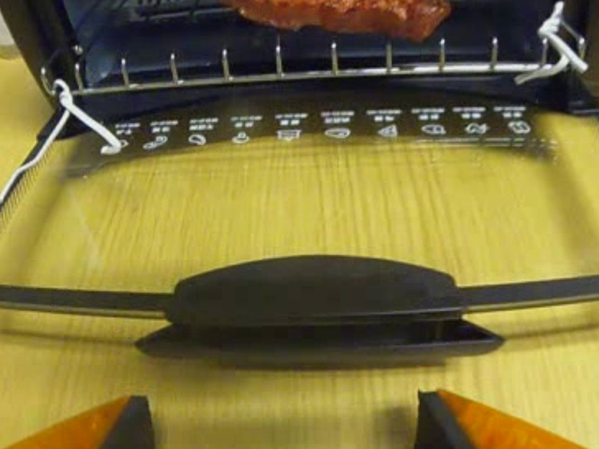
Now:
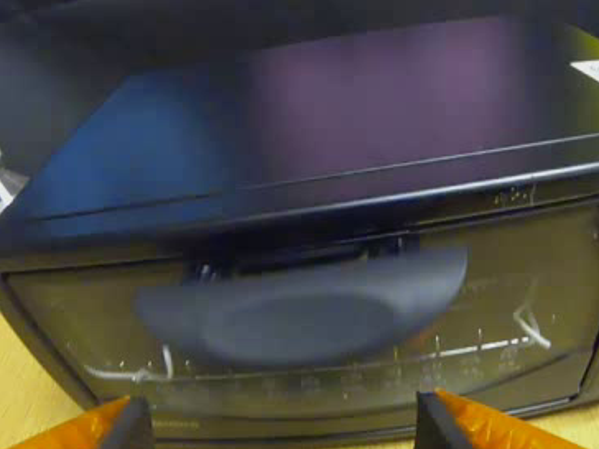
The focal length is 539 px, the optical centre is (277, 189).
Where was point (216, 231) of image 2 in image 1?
out of view
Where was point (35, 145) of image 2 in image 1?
out of view
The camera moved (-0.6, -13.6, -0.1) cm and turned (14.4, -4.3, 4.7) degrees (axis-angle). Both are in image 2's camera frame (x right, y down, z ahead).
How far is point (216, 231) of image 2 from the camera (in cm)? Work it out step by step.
Match in image 1: out of view, so can't triangulate
Depth ≈ 17.0 cm
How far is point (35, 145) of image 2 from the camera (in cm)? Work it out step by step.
Match in image 1: out of view, so can't triangulate
Depth ≈ 70.1 cm
